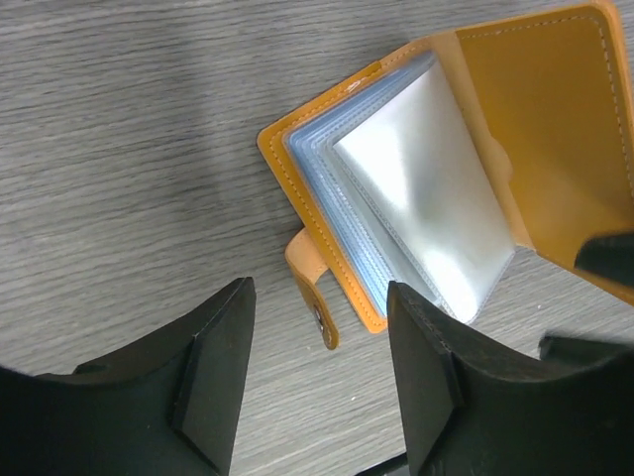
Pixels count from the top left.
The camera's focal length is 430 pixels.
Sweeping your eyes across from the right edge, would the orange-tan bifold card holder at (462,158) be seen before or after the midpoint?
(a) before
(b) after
(a)
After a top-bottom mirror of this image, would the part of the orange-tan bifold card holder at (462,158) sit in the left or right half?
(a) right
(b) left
(a)
